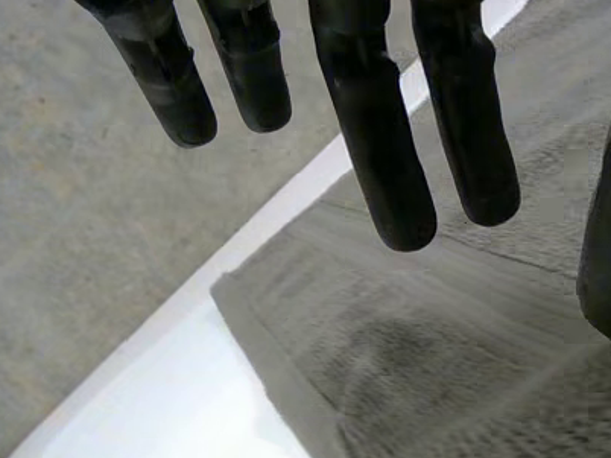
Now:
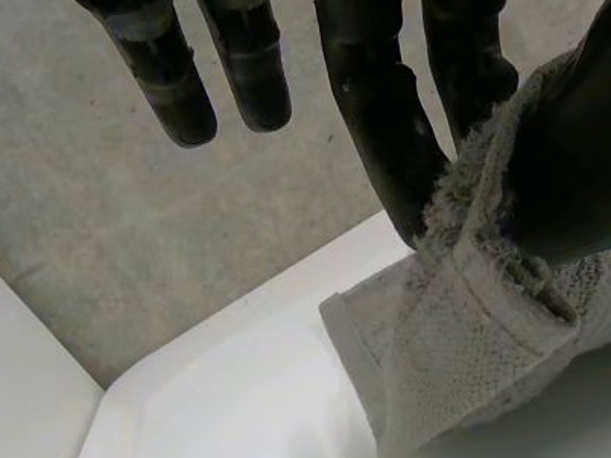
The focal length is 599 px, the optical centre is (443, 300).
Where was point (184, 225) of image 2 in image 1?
[35, 278]
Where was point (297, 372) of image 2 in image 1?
[175, 410]
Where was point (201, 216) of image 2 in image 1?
[52, 264]
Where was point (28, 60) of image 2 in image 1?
out of view
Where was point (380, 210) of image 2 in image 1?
[257, 211]
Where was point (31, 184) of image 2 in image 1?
out of view
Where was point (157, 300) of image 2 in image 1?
[27, 368]
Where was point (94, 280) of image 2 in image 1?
out of view
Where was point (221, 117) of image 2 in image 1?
[43, 149]
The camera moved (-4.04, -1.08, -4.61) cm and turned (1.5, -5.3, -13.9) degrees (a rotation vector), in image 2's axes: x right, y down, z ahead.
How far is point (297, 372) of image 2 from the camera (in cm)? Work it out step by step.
In image 1: (175, 410)
Lens distortion: small
Corrected for the turn = (175, 410) rotated by (-1.5, 5.3, 13.9) degrees = (218, 363)
Disparity in x = 218 - 297 = -79 px
Pixels from centre = 218 - 443 = -225 px
Depth = (focal length * move right - pixels from centre * move ahead) / disparity = (599 * (-4.04) - (-225) * (-4.61)) / (-79) = (-2419.96 - 1037.25) / (-79) = -3457.21 / (-79) = 43.8 cm
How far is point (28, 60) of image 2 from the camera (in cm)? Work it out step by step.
In image 1: out of view, so can't triangulate
Estimated depth ~ 55.4 cm
